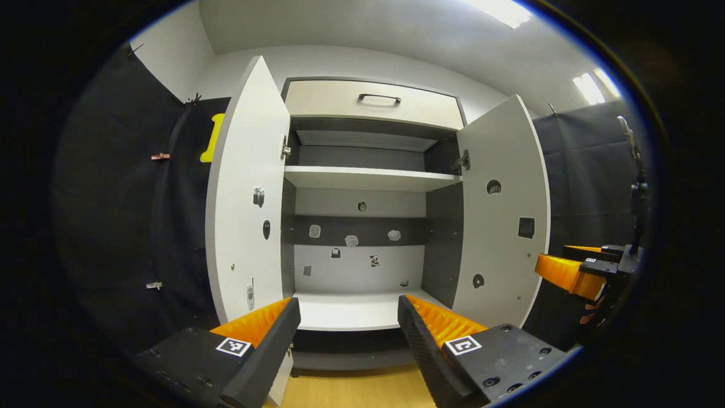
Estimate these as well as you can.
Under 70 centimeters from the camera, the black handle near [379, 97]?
yep

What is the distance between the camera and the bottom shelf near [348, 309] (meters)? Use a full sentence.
The distance from the camera to the bottom shelf near [348, 309] is 0.570 meters.

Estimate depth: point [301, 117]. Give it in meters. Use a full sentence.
In camera coordinates, point [301, 117] has a depth of 0.484 meters.

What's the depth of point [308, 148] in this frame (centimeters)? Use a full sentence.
The camera sees point [308, 148] at a depth of 71.4 centimeters.

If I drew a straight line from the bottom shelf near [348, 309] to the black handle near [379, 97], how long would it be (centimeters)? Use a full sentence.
The actual distance between the bottom shelf near [348, 309] and the black handle near [379, 97] is close to 74.8 centimeters.

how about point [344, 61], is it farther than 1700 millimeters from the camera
nope

